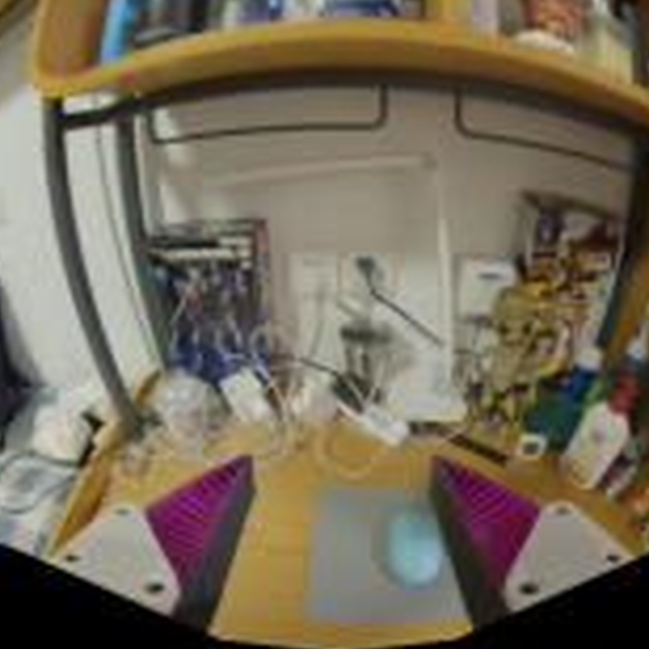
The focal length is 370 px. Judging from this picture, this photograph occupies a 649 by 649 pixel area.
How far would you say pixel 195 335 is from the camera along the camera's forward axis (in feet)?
2.01

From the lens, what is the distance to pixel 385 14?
0.685 feet

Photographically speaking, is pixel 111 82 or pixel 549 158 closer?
pixel 111 82

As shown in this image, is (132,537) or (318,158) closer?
(132,537)

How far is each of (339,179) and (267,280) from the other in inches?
7.83

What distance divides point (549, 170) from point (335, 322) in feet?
1.51

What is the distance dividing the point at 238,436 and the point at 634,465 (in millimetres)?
665

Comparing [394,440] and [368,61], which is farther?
[394,440]

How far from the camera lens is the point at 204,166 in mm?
539

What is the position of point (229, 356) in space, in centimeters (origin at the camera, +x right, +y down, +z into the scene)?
(-16.4, 5.5, 62.3)

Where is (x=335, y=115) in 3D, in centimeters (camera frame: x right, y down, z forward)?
(1.3, -30.3, 47.6)

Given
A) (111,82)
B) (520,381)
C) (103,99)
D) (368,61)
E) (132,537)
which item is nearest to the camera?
(132,537)

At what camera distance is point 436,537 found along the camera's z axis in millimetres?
372

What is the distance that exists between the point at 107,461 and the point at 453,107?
2.525 feet

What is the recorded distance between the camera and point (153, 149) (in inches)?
20.75

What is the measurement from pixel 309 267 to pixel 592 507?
0.61 metres

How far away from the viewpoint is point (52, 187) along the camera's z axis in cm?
33.7

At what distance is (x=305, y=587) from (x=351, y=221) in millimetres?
526

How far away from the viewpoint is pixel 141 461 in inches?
20.07

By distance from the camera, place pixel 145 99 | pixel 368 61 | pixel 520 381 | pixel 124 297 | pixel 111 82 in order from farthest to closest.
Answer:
pixel 124 297
pixel 520 381
pixel 145 99
pixel 368 61
pixel 111 82

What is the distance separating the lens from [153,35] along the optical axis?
0.778 feet

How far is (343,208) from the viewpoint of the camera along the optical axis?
55.7 cm

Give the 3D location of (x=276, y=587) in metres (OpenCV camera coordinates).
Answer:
(-0.062, 0.317, 0.357)
